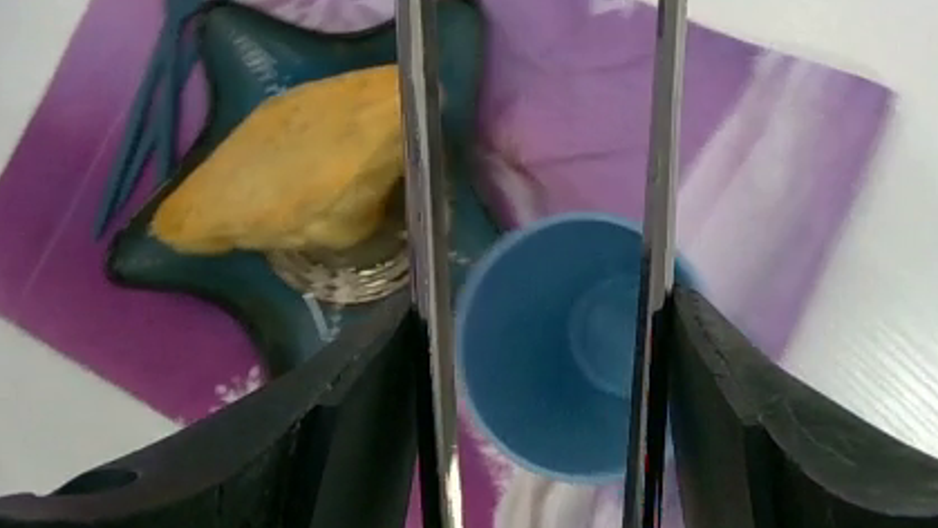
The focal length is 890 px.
Imagine someone sliding the blue cup seen at <545, 318> over to the bread seen at <301, 175>. Right or left, in the image? left
I need the star-shaped plate seen at <256, 57> at the blue cup seen at <545, 318>. Do I move it left or right in the picture? right
For moving the bread seen at <301, 175> to the blue cup seen at <545, 318>, state the direction in the image: up or down. down
